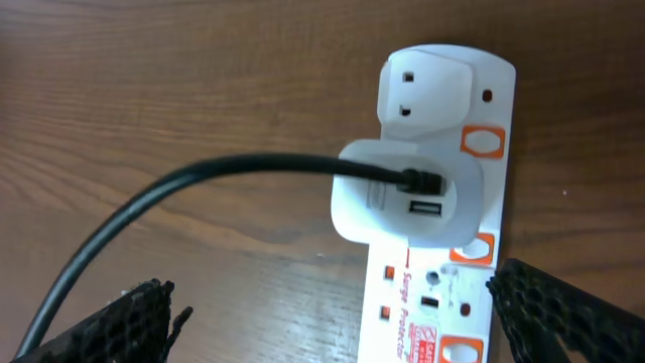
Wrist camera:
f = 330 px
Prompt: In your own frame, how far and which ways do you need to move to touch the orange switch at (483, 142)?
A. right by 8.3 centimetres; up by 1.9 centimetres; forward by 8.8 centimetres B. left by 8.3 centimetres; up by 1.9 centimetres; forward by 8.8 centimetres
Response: A.

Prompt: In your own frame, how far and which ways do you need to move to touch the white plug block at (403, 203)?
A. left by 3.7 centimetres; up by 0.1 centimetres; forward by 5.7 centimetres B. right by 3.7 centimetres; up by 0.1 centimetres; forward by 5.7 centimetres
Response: B.

